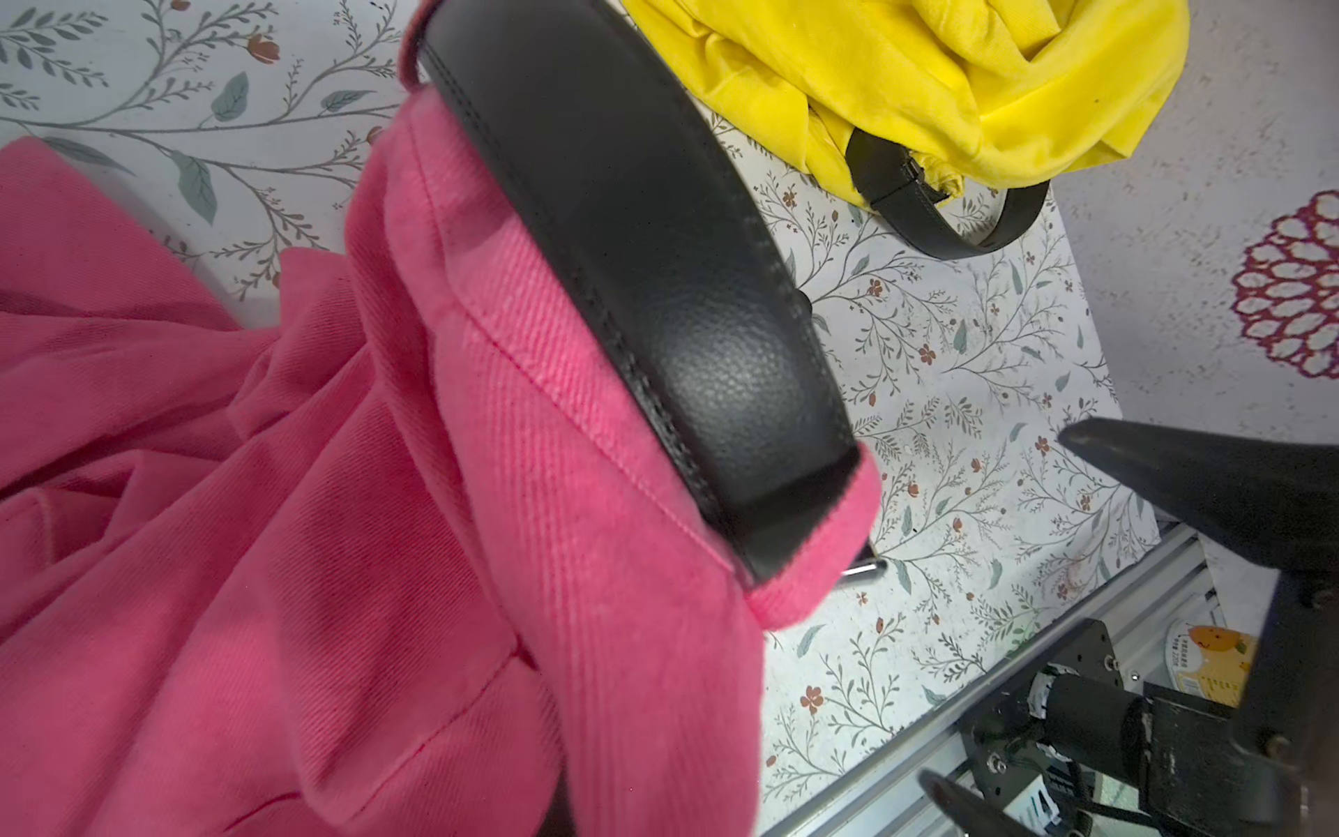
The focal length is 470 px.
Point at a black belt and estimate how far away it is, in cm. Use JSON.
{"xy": [597, 146], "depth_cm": 8.0}
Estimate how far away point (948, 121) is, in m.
0.332
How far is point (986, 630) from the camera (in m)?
0.406
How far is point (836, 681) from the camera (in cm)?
35.0
